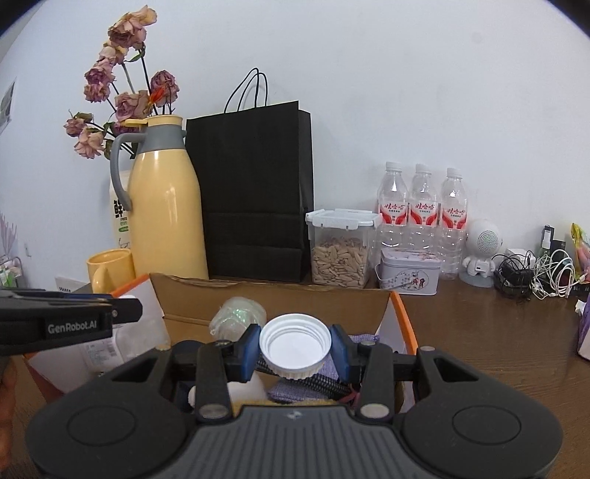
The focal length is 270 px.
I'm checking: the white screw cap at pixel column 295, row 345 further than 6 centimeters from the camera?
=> Yep
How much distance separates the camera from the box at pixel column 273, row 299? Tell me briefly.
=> Estimated at 31.9 centimeters.
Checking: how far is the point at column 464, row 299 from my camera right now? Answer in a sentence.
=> Its depth is about 41.4 centimeters.
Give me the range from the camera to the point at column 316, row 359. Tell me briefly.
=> About 12.1 centimeters from the camera.
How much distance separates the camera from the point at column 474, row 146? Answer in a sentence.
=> It's 44.1 centimeters away.
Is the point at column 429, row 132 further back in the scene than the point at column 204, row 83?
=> Nope
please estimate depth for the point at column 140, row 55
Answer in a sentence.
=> It's roughly 29.8 centimeters from the lens.
